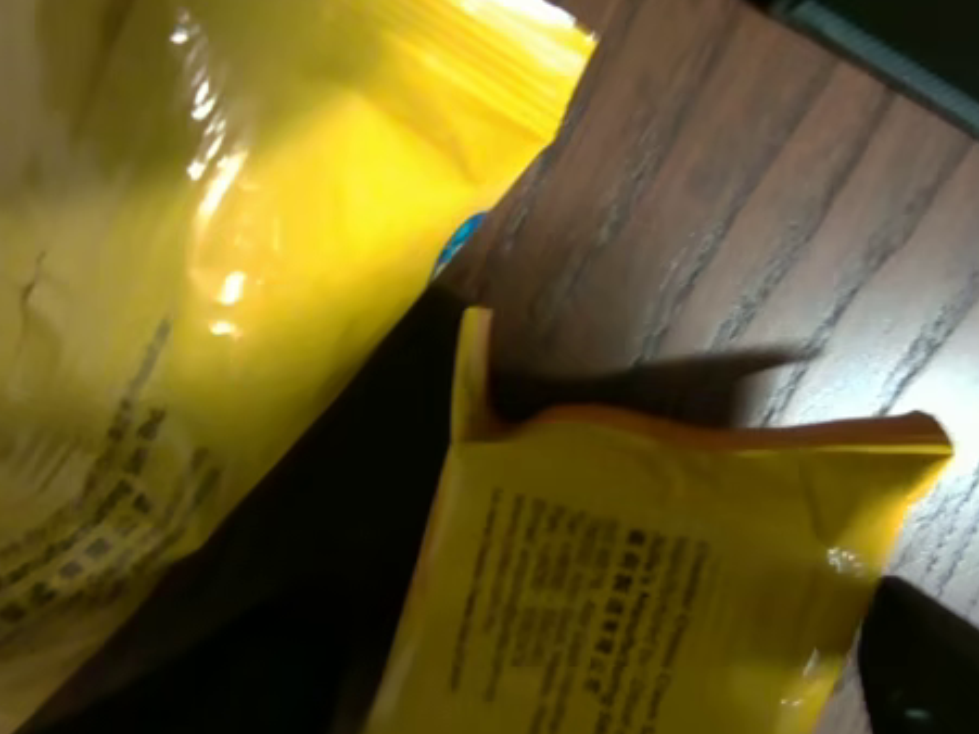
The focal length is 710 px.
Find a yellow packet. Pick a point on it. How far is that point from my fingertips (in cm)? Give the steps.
Where the fingertips would meet: pixel (588, 613), depth: about 9.5 cm
Yellow packet: pixel (650, 565), depth: about 7.2 cm
Forward = object depth - fingertip depth = 7.2 - 9.5 = -2.3 cm
Right of the fingertips: about 0.7 cm
Down from the fingertips: about -1.3 cm
Total distance = sqrt(forward^2 + right^2 + down^2) = sqrt((-2.3)^2 + 0.7^2 + (-1.3)^2) = 2.7 cm
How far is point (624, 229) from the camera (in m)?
0.09
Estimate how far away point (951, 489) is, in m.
0.11
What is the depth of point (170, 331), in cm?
6.4
